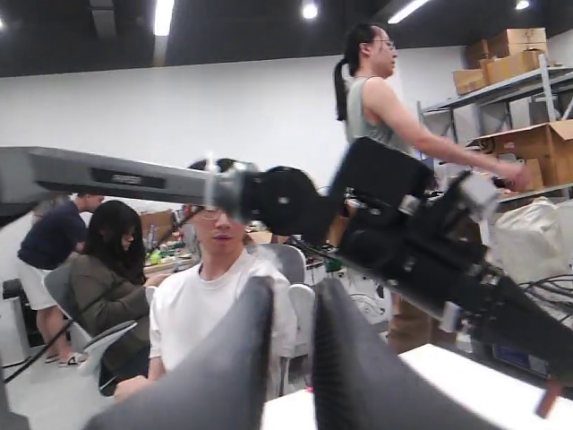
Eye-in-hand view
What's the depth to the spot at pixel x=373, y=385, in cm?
approximately 7.1 cm
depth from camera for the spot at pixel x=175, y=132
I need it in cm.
approximately 374.6 cm
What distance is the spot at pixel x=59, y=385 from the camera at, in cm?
approximately 260.3 cm
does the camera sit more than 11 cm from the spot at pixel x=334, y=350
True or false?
false
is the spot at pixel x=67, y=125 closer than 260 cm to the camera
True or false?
false
